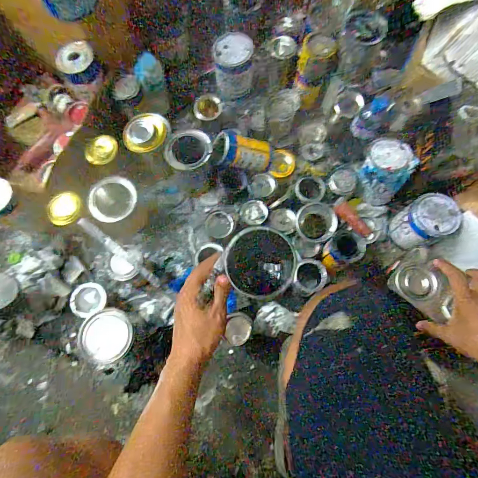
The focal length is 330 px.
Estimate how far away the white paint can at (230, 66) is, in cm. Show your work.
Edges: (233, 32), (233, 100)
Actual size: about 18.8 cm
Size in pixels = 100 - 32 = 68 px
Depth = focal length * actual size / size in pixels = 330 * 18.8 / 68 = 91.2 cm
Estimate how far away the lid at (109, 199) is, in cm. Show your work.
Edges: (87, 199), (137, 199)
Actual size: about 11.7 cm
Size in pixels = 137 - 87 = 50 px
Depth = focal length * actual size / size in pixels = 330 * 11.7 / 50 = 77.2 cm
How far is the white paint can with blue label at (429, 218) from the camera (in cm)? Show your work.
Edges: (389, 238), (457, 205)
Actual size: about 18.6 cm
Size in pixels = sqrt((457 - 389)^2 + (238 - 205)^2) = 76 px
Depth = focal length * actual size / size in pixels = 330 * 18.6 / 76 = 80.8 cm
